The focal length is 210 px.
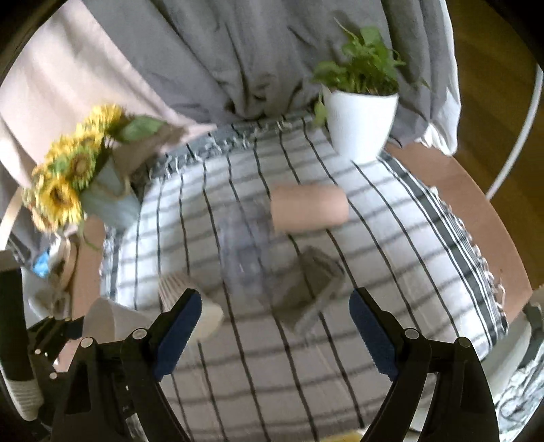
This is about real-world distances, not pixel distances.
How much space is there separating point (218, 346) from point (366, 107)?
41.7 centimetres

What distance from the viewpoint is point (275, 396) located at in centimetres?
20.5

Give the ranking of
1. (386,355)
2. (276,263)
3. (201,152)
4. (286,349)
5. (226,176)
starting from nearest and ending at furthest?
(386,355)
(286,349)
(276,263)
(226,176)
(201,152)

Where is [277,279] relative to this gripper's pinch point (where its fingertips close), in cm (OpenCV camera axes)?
(0.3, 2.9, 15.9)

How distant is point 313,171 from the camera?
1.268 ft

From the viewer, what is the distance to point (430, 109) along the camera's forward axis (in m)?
0.300

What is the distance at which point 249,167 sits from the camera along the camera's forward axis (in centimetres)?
42.1

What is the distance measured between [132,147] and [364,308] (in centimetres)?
54.8

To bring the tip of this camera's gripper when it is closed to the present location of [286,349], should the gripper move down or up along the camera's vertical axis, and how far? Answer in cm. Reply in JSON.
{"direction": "down", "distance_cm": 11.1}

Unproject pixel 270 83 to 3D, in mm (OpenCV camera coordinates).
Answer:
(-9, -306, 349)

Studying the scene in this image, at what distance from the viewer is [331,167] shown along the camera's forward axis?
0.384m

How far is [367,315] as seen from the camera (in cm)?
8.7

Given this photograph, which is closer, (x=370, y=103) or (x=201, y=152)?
(x=370, y=103)

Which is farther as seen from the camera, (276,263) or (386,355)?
(276,263)

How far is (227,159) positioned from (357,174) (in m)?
0.280

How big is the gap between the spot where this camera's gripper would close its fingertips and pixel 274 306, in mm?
153

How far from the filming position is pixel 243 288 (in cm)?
29.1

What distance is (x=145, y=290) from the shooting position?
1.024ft

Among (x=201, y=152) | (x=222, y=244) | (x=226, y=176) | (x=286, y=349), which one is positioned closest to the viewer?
(x=286, y=349)

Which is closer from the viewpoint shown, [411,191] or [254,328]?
[254,328]

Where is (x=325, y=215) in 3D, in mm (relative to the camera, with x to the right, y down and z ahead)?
(68, -24, 280)

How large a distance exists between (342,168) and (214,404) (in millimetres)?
452

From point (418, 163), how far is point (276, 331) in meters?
0.437

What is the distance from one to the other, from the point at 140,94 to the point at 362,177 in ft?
1.705

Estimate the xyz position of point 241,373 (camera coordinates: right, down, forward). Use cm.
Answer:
(-4.4, 18.4, 22.8)

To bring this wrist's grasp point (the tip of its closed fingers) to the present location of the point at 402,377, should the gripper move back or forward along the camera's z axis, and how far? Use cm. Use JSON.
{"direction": "back", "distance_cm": 8.2}

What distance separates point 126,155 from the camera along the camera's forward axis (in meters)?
0.391
